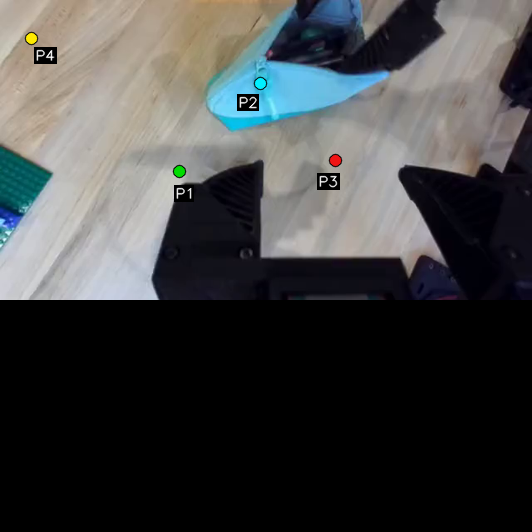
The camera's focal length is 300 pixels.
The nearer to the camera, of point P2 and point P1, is point P2.
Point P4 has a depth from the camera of 0.378 meters.
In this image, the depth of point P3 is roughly 0.434 meters.
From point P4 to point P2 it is 0.298 meters.
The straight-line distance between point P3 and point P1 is 0.217 meters.
